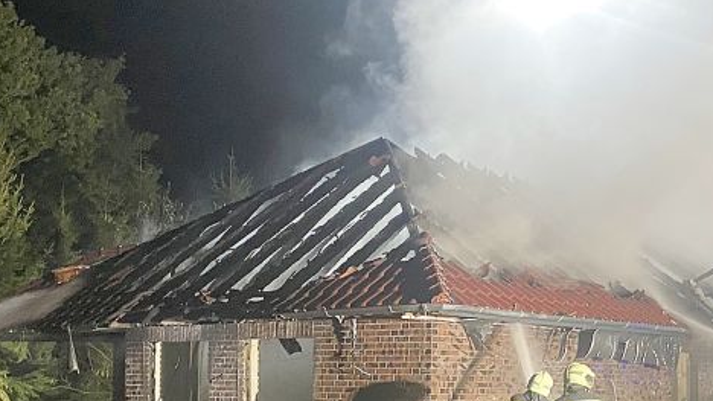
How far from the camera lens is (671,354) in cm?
1546

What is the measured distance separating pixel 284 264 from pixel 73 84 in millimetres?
22638

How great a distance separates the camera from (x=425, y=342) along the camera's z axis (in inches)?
445

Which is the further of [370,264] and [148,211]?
[148,211]

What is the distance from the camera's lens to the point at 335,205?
47.3 ft

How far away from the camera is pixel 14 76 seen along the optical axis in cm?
2959

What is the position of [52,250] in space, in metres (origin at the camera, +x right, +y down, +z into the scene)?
(-9.06, 1.53, 30.96)

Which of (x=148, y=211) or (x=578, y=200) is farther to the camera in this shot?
(x=148, y=211)

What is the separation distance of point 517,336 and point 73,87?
24.7 metres

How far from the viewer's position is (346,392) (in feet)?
38.8

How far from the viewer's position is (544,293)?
1280cm

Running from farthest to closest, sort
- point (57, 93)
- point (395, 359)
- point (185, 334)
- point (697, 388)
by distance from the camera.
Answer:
point (57, 93) > point (697, 388) > point (185, 334) > point (395, 359)

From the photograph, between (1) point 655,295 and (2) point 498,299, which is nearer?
(2) point 498,299

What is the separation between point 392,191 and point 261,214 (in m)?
2.51

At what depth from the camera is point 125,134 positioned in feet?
120

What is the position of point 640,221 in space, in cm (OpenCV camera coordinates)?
(492, 37, 1722)

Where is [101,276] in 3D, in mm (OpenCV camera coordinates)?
(-3920, 1188, 15889)

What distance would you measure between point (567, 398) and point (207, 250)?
708 cm

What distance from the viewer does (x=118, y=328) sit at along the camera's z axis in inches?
535

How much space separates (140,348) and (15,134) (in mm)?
17739

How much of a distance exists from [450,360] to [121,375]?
19.1 ft

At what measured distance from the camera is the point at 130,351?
14765 mm

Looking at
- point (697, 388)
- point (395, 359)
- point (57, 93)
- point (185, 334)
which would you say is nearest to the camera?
point (395, 359)
